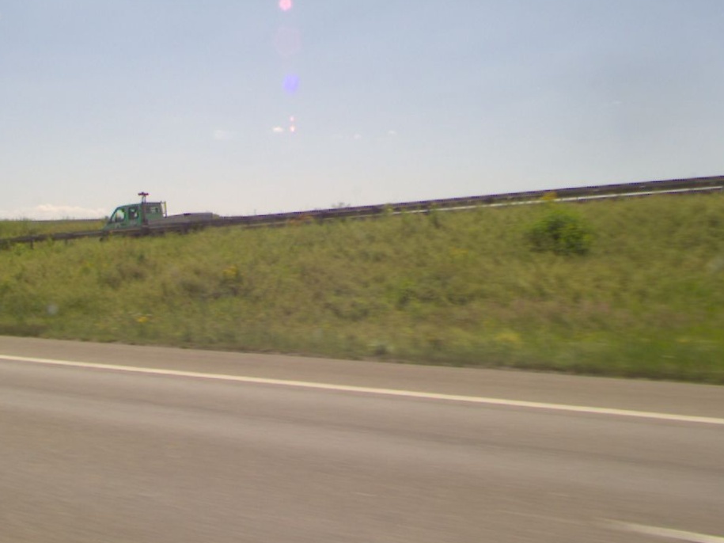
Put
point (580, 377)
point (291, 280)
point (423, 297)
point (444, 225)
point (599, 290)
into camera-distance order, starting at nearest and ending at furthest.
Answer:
point (580, 377) → point (599, 290) → point (423, 297) → point (291, 280) → point (444, 225)

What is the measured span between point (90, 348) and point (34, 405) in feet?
20.3

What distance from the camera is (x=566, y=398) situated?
9391 millimetres

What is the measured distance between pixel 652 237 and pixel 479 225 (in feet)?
17.1

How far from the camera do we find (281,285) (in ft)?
74.5

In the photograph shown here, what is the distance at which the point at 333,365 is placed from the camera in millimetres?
12229

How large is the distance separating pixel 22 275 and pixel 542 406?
24.3 meters

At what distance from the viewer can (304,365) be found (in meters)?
12.2

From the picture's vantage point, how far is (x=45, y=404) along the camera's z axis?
838 centimetres

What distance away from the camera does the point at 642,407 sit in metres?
8.91

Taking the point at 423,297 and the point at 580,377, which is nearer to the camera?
the point at 580,377

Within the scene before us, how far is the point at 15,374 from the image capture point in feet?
35.2

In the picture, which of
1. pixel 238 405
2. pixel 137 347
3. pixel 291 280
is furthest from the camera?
pixel 291 280

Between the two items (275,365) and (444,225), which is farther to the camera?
(444,225)

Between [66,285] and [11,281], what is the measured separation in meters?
2.61

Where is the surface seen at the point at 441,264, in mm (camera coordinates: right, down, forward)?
(2140, -181, 21617)

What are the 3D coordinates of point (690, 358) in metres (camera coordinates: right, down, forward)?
(4.59, 1.18, 11.45)

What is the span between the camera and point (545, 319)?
1531 cm

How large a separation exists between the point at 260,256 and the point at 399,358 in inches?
508

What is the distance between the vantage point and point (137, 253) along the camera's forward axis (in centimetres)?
2673

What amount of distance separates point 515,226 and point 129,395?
52.9 ft

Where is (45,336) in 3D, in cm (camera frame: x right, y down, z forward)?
(-702, 137, 1667)

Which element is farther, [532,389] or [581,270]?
[581,270]
